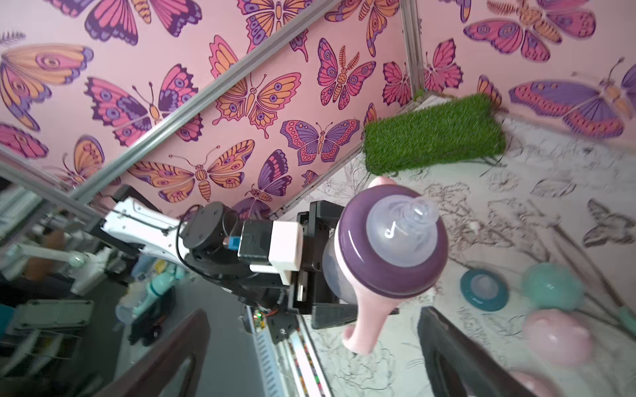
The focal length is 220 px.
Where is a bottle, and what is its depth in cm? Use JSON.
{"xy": [392, 247], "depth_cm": 11.9}
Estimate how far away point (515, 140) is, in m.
0.541
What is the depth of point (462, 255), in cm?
45.4
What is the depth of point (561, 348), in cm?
30.2
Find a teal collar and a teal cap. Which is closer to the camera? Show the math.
Teal collar: pixel (483, 289), depth ≈ 38.5 cm
Teal cap: pixel (553, 286), depth ≈ 33.8 cm
Compare the depths: 33.8 < 38.5
Answer: teal cap
